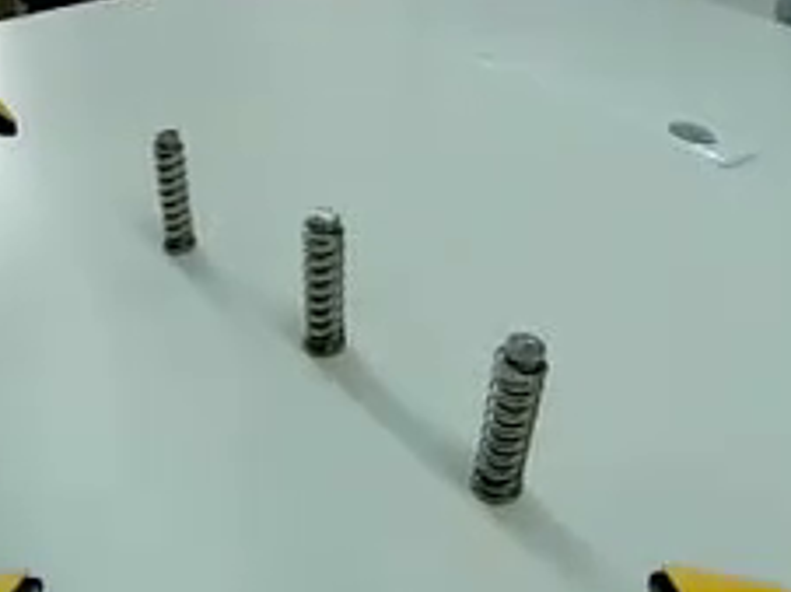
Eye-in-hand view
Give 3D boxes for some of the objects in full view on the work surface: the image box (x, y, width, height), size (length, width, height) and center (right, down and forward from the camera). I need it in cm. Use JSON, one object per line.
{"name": "metal spring", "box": [472, 333, 74, 171], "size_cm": [1.2, 1.1, 5.7], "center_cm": [3.3, 4.0, 21.3]}

